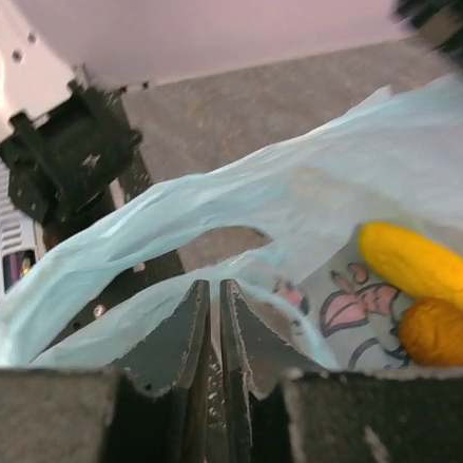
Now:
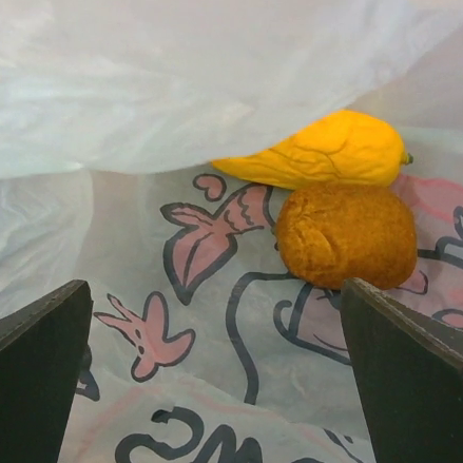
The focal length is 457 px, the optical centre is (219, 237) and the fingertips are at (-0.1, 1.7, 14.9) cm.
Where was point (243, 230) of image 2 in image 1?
[372, 311]
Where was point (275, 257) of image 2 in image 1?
[389, 338]
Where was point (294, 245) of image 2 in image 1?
[409, 323]
